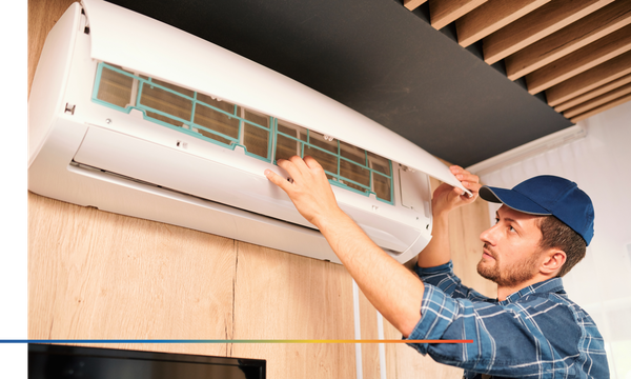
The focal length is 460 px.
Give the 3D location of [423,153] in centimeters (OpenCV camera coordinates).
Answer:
(32, -11, 137)

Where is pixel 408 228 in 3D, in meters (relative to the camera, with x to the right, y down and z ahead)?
(0.29, 0.12, 1.45)

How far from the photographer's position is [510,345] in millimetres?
888

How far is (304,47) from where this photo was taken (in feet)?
4.41

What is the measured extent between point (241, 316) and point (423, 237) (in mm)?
639

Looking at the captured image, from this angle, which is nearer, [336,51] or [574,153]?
[336,51]

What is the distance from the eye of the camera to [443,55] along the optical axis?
4.64 ft

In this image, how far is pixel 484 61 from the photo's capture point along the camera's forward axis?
1.46 meters

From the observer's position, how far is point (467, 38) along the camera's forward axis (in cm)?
136

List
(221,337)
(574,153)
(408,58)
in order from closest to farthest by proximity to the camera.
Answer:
1. (221,337)
2. (408,58)
3. (574,153)

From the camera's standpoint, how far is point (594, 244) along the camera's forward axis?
5.96 ft

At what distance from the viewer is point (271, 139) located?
3.82 ft

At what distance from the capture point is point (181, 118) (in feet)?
3.32

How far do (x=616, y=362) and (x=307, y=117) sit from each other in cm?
148

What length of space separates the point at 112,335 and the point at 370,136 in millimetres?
771

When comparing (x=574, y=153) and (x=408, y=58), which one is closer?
(x=408, y=58)

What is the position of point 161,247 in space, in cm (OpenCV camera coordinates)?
(-39, 15, 118)

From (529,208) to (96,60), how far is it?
1.07 meters

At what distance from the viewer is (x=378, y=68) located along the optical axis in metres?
1.45

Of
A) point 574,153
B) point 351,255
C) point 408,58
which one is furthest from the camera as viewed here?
point 574,153

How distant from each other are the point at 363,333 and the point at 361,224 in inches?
17.3

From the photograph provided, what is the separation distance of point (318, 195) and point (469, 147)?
115 cm

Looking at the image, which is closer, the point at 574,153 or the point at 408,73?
the point at 408,73
